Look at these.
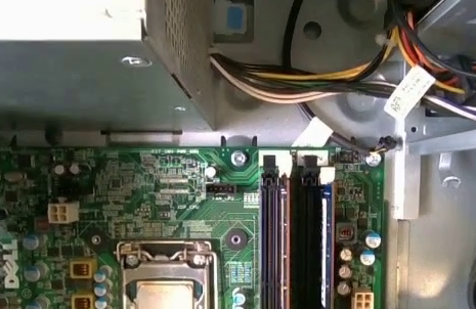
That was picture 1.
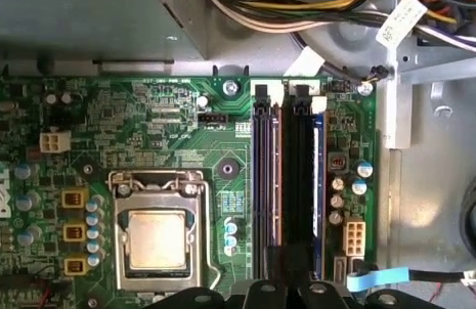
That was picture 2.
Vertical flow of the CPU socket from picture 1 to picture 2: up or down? up
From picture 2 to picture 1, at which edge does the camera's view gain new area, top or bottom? top
